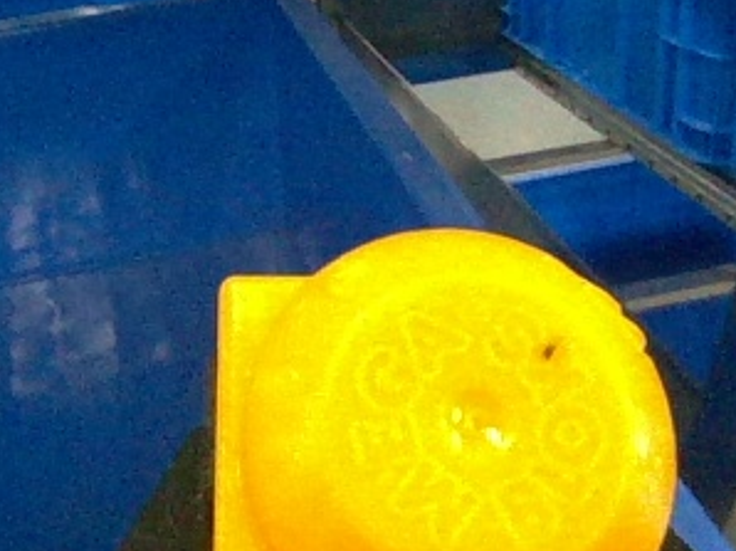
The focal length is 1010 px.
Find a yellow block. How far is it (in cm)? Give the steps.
Location: (450, 470)
Edges: (216, 520), (665, 526)
Size in the image = √((665 - 216)² + (526 - 520)²) = 449 px
Physical size ≈ 3.1 cm
Distance from the camera = focal length × physical size / size in the image = 1010 × 3.1 / 449 = 7.0 cm
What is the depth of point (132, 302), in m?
0.625
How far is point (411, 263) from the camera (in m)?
0.071
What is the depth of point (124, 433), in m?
0.530
